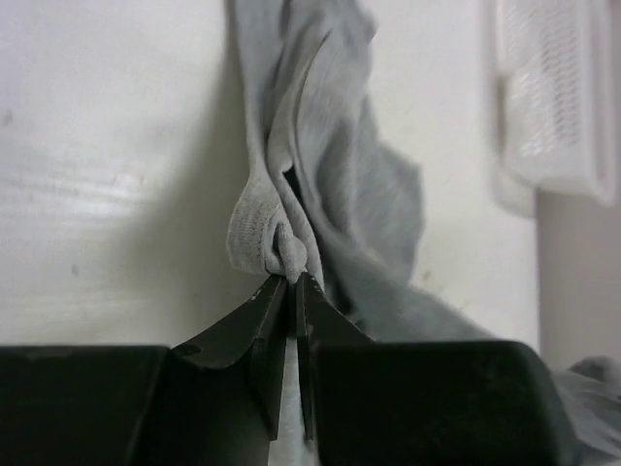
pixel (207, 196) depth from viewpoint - 22.0 cm
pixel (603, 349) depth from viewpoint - 60.7 cm
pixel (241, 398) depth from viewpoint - 6.1 cm
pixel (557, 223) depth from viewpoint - 66.3 cm
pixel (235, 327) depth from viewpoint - 8.9 cm
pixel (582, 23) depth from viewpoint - 45.9 cm
